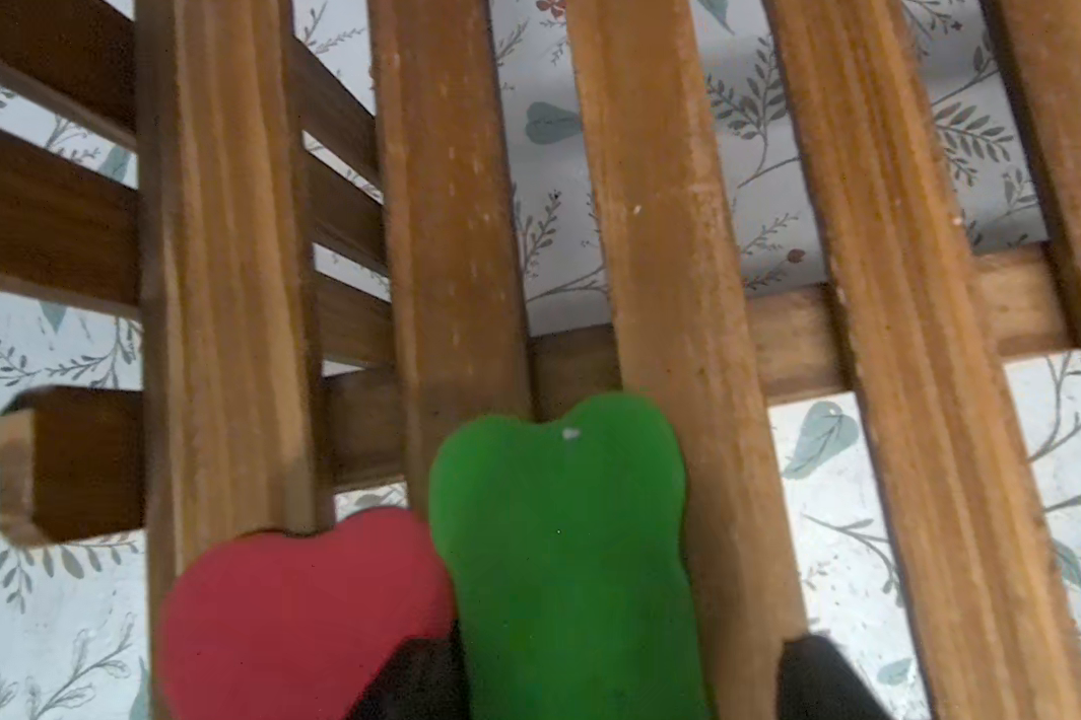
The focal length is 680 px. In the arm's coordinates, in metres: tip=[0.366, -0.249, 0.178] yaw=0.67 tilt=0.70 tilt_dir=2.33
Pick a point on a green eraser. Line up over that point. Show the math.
Green eraser: pixel (560, 572)
Going straight down, the gripper lands at: (606, 671)
Gap right in the image ≈ -0.006 m
Gap up in the image ≈ 0.011 m
Image right, in the arm's axes = (cos(yaw), sin(yaw)) = (cos(0.67), sin(0.67)) = (0.784, 0.621)
Image up, in the arm's axes = (-sin(yaw), cos(yaw)) = (-0.621, 0.784)
Move = gap right × image right + gap up × image up = -0.006 × (0.784, 0.621) + 0.011 × (-0.621, 0.784) = (-0.012, 0.005) m
New position = tip + move = (0.366, -0.249) + (-0.012, 0.005) = (0.354, -0.244) m
Length of the move = √((-0.012)² + 0.005²) = 0.013 m
Lined up before the move (within 0.02 m)? 0.013 < 0.02, so yes
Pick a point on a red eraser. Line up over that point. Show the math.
Red eraser: pixel (286, 625)
Going straight down, the gripper lands at: (606, 671)
Gap right in the image ≈ -0.046 m
Gap up in the image ≈ 0.005 m
Image right, in the arm's axes = (cos(yaw), sin(yaw)) = (cos(0.67), sin(0.67)) = (0.784, 0.621)
Image up, in the arm's axes = (-sin(yaw), cos(yaw)) = (-0.621, 0.784)
Move = gap right × image right + gap up × image up = -0.046 × (0.784, 0.621) + 0.005 × (-0.621, 0.784) = (-0.039, -0.025) m
New position = tip + move = (0.366, -0.249) + (-0.039, -0.025) = (0.327, -0.274) m
Length of the move = √((-0.039)² + (-0.025)²) = 0.046 m
Lined up before the move (within 0.02 m)? 0.046 ≥ 0.02, so no
